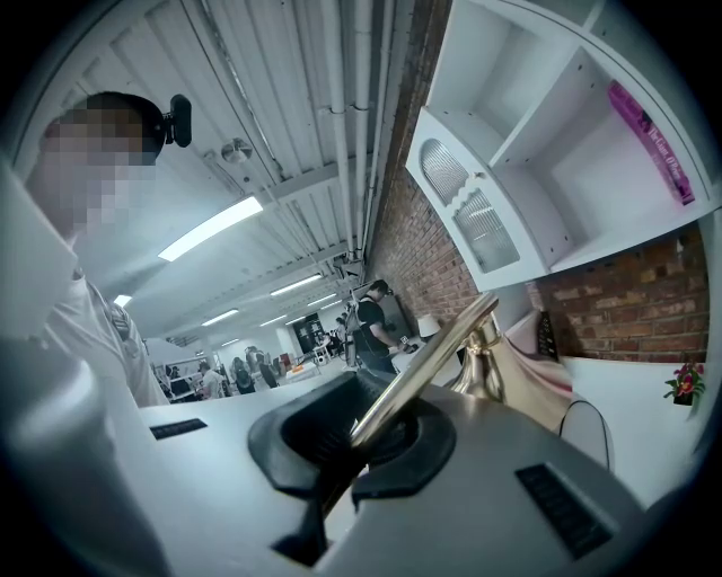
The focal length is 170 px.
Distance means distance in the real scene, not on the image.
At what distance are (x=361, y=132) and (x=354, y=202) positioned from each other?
97.7cm

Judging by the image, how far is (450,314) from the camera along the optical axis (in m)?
1.44

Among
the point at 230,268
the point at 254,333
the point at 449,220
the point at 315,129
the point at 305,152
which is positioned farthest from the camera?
the point at 254,333

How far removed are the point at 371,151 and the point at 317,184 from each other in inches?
25.38

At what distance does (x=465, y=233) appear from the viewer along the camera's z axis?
0.56 m

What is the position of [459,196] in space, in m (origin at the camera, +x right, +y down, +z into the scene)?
(0.350, -0.305, 0.492)

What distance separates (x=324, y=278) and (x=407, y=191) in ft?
8.90

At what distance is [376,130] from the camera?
1017 mm

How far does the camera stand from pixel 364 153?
3.906ft

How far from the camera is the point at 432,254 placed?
4.527ft

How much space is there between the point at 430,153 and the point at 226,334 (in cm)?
472.6

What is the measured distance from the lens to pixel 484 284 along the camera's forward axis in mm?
546

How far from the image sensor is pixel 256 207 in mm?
1286

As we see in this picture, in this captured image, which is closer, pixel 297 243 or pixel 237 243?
pixel 237 243

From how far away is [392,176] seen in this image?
4.785 feet

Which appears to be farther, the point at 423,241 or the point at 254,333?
the point at 254,333

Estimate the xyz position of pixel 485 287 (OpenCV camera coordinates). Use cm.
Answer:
(47.5, 0.8, 54.4)
